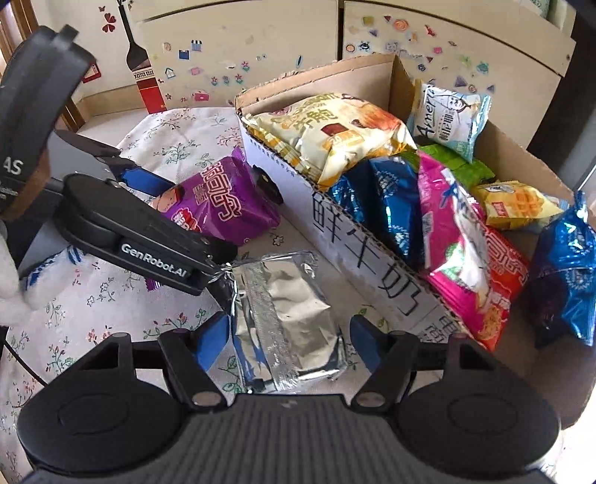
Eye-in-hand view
> Who's closer to the camera, the surface at (202,235) or the surface at (456,116)?
the surface at (202,235)
> Can you tell how far the surface at (400,103) is from the camera? Report lengths in centimeters. Round it.
26 cm
> i need the depth for the surface at (145,178)
Report lengths in centimeters. Round it.
20 cm
> Quick one: depth of the surface at (367,347)? Report lengths in centimeters. Round it.
10 cm
